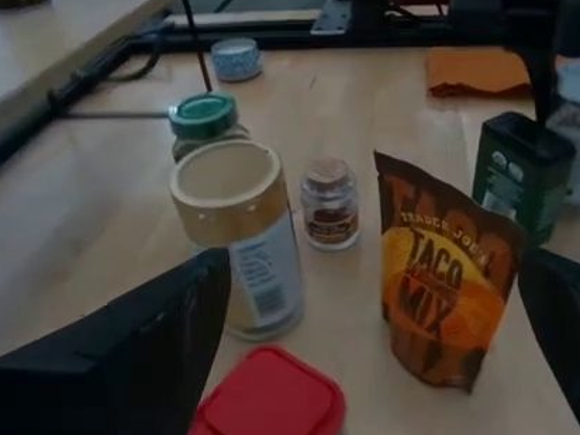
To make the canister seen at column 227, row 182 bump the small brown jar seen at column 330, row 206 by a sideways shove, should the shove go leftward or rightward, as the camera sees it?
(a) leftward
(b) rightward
b
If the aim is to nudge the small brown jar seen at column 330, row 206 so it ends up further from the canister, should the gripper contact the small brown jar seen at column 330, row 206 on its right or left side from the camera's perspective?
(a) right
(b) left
b
